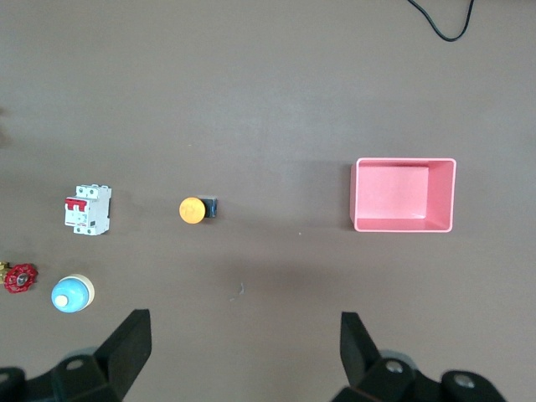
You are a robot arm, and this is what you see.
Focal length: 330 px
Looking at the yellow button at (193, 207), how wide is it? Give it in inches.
Best guess: 1.5 inches.
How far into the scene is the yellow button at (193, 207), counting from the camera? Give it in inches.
Roughly 18.6 inches from the viewpoint.
